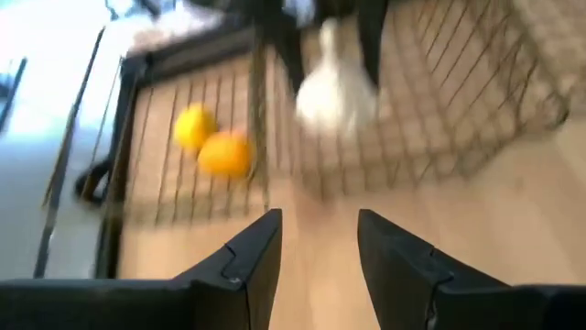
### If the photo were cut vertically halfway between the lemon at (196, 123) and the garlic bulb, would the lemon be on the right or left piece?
left

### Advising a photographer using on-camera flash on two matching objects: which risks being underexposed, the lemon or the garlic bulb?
the lemon

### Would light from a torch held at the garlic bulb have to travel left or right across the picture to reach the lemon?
left

